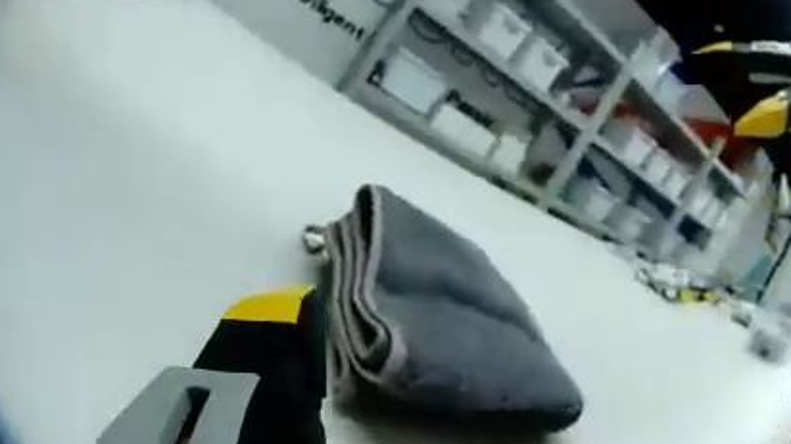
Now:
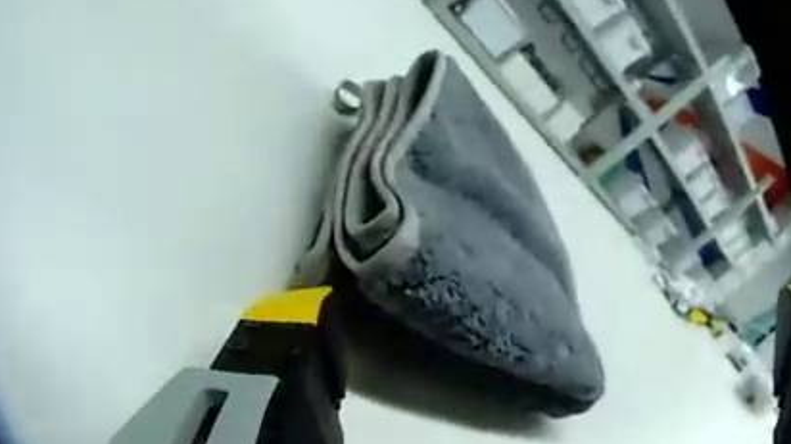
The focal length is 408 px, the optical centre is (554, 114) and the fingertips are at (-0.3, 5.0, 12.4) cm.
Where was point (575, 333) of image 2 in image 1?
[546, 367]
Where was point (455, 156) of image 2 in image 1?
[411, 268]
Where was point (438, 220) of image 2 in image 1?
[412, 322]
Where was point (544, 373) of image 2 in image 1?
[527, 404]
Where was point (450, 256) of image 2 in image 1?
[430, 347]
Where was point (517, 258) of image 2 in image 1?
[482, 326]
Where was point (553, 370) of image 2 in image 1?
[535, 399]
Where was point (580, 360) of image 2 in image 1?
[556, 386]
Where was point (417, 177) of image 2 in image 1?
[389, 296]
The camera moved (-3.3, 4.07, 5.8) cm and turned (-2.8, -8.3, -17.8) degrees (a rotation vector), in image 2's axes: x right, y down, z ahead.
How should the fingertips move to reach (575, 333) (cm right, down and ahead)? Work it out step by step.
Match in image 1: (546, 367)
Lens distortion: too large to triangulate
Depth by eye ≈ 19.1 cm
Right of the camera ≈ 1.1 cm
Down from the camera ≈ 11.4 cm
From the fingertips = (right, down, depth) - fingertips = (1.1, 11.4, 19.1) - (-0.3, 5.0, 12.4) = (1.4, 6.4, 6.7) cm
Would the fingertips close on that exact spot? no
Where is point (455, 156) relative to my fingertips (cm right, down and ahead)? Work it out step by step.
Match in image 1: (411, 268)
Lens distortion: too large to triangulate
Depth by eye ≈ 21.3 cm
Right of the camera = (x - centre x) × depth / focal length = (455 - 554) × 21.3 / 408 = -5.2 cm
Down from the camera = (y - centre y) × depth / focal length = (156 - 114) × 21.3 / 408 = 2.2 cm
From the fingertips = (right, down, depth) - fingertips = (-5.2, 2.2, 21.3) - (-0.3, 5.0, 12.4) = (-4.9, -2.8, 8.9) cm
Would the fingertips close on that exact spot? no
